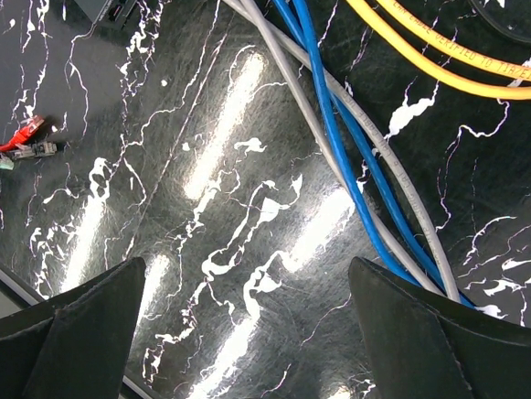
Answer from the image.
[request] From this vantage point, how far off is the black adapter at pixel 107,10, in centimeters? Leave out the unit.
[reply] 23.7
[request] how far sideways is the black adapter at pixel 107,10 from the tool tip
(in centimeters) Leave out the unit. Count right as positive.
[reply] -9.3
